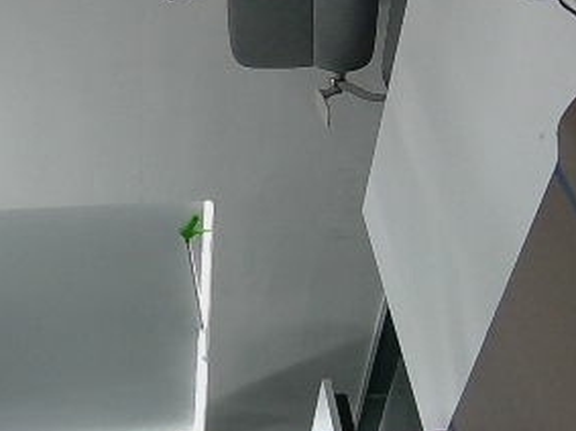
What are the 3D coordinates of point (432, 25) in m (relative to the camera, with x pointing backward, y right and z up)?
(-1.371, 0.209, 0.276)

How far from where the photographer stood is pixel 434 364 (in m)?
1.45

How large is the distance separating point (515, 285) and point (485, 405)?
0.519 feet

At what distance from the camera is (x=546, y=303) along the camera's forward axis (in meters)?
0.83

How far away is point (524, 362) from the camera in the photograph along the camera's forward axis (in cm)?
88.0

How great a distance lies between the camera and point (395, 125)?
1571 millimetres

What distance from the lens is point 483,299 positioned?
4.089 ft

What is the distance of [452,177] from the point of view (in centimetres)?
133.1

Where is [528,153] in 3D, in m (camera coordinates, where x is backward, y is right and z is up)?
(-1.093, 0.273, 0.071)

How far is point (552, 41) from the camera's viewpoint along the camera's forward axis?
3.334 feet

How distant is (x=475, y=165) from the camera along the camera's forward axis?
124.6 cm

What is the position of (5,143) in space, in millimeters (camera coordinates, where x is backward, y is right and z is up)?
(-3059, -937, 239)

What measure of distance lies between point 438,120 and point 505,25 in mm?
264

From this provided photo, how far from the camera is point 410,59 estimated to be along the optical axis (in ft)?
4.86
